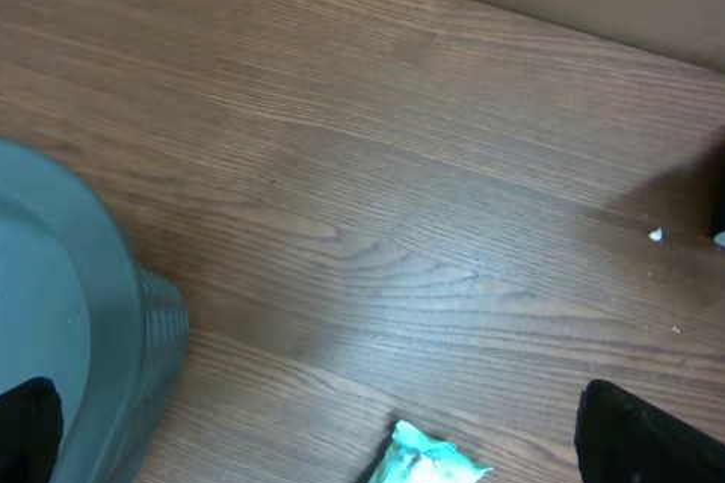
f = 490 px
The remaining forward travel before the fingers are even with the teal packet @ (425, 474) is 19.2 cm.
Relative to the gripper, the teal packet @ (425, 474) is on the right.
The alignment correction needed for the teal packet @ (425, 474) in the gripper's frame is 8.9 cm to the right and 26.7 cm down.
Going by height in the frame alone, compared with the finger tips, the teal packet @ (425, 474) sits lower.
